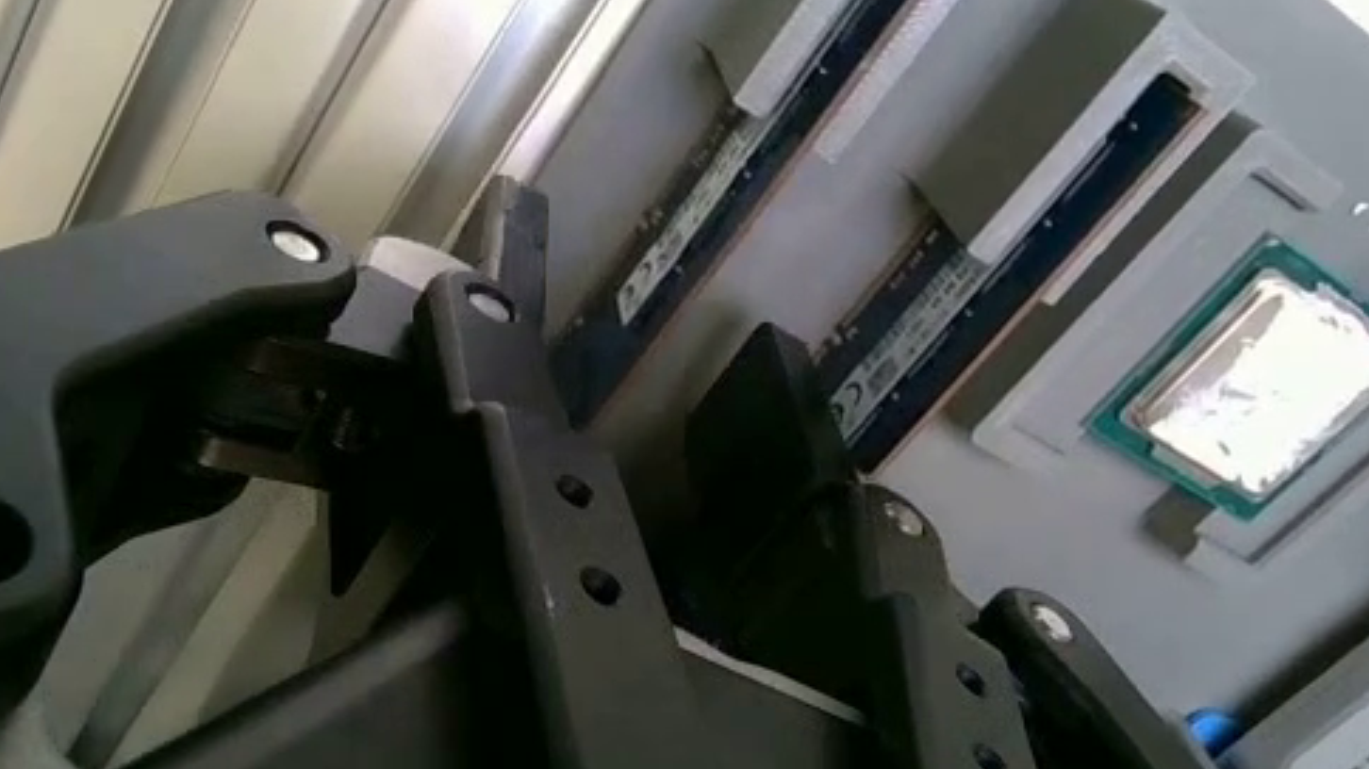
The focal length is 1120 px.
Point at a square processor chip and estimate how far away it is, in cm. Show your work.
Location: (1282, 357)
Endpoints: (1168, 479), (1352, 295)
Span in the image = √((1352 − 1168)² + (479 − 295)²) = 260 px
Actual span ≈ 3.7 cm
Depth = focal length × actual span ÷ span in the image = 1120 × 3.7 ÷ 260 = 15.9 cm
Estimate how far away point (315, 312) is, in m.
0.105
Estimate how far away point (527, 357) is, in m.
0.113
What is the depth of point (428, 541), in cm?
9.9
